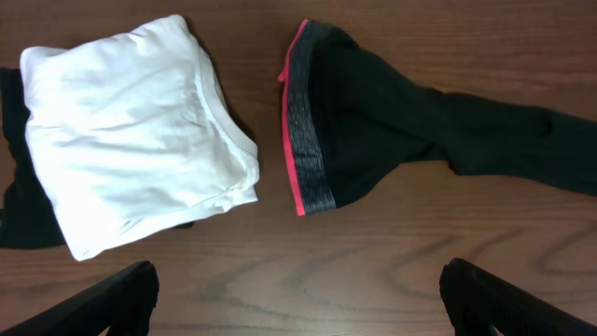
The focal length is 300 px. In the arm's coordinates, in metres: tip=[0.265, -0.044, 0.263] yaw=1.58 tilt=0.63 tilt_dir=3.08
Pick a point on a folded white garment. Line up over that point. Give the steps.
Folded white garment: pixel (131, 140)
Going straight down, the gripper lands at: (286, 234)
Error right in the image ≈ -0.158 m
Error up in the image ≈ 0.093 m
Image right, in the arm's axes = (cos(yaw), sin(yaw)) = (cos(1.58), sin(1.58)) = (-0.009, 1.000)
Image up, in the arm's axes = (-sin(yaw), cos(yaw)) = (-1.000, -0.009)
Move = error right · image right + error up · image up = -0.158 · (-0.009, 1.000) + 0.093 · (-1.000, -0.009) = (-0.092, -0.159) m
Target = tip + move = (0.265, -0.044) + (-0.092, -0.159) = (0.173, -0.203) m
Distance to move = √((-0.092)² + (-0.159)²) = 0.184 m
Already lined up (within 0.02 m)? 0.184 ≥ 0.02, so no
